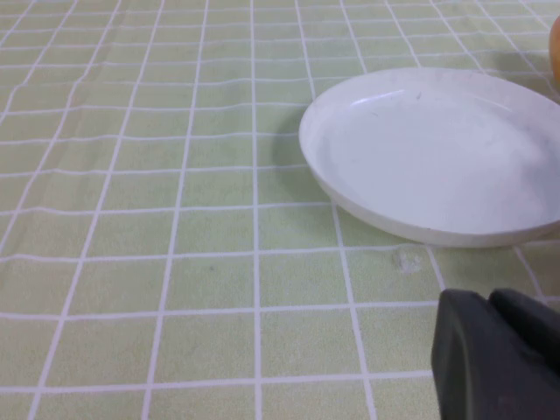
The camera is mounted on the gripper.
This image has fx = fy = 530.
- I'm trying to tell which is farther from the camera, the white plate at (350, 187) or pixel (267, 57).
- pixel (267, 57)
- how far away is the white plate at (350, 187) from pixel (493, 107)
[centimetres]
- 14 cm
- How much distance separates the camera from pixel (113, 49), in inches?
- 20 in
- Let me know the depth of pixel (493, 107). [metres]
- 0.40 m
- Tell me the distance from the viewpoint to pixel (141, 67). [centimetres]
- 48 cm
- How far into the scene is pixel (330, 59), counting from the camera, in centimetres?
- 48 cm
